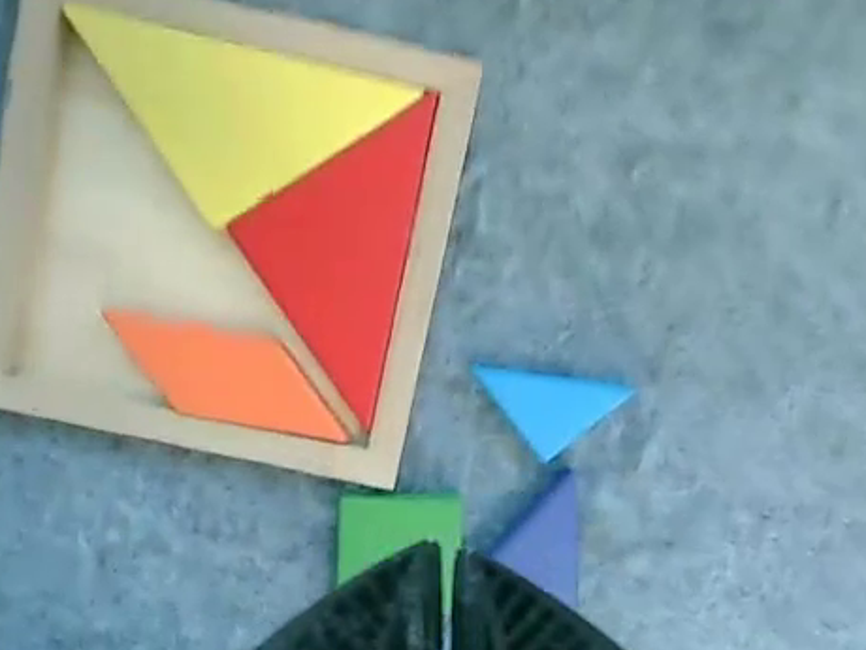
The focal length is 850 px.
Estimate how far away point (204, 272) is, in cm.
23.7
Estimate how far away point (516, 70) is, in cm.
23.8
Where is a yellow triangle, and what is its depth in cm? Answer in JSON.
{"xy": [232, 110], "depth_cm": 22.6}
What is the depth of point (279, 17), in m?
0.224
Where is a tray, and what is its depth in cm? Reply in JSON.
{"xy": [6, 223], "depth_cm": 22.8}
